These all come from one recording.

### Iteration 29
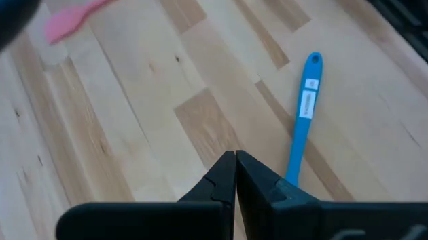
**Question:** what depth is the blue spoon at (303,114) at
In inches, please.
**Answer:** 8.1 inches

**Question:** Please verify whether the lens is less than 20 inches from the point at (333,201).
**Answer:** yes

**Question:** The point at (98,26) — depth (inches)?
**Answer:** 11.4 inches


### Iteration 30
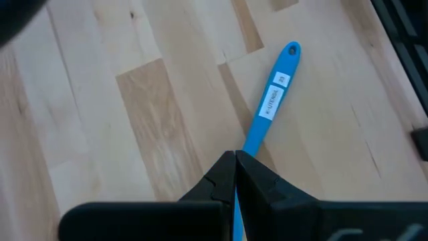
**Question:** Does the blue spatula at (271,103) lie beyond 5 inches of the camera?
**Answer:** yes

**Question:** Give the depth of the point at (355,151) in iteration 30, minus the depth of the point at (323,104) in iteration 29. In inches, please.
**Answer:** -1.6 inches


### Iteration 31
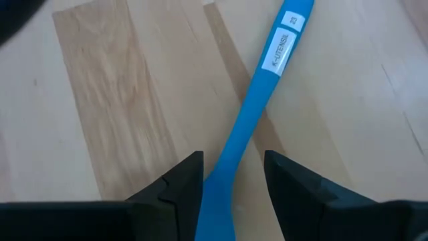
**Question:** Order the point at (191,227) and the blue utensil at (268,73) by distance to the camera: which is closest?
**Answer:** the point at (191,227)


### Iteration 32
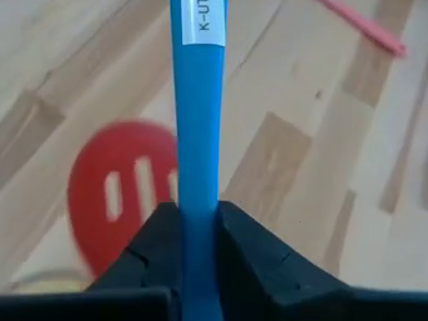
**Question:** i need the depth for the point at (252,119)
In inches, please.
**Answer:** 14.0 inches

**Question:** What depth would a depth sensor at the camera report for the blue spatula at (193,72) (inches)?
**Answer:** 4.0 inches

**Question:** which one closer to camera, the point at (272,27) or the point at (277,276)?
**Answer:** the point at (277,276)

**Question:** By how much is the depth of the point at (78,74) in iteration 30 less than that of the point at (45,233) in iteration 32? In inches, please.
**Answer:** 2.1 inches

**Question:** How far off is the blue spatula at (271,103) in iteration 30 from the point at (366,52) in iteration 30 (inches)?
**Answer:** 3.7 inches

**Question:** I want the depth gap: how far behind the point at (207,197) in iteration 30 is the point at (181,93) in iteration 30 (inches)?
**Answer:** 5.1 inches

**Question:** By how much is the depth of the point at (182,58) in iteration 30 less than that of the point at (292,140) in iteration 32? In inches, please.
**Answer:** 6.6 inches

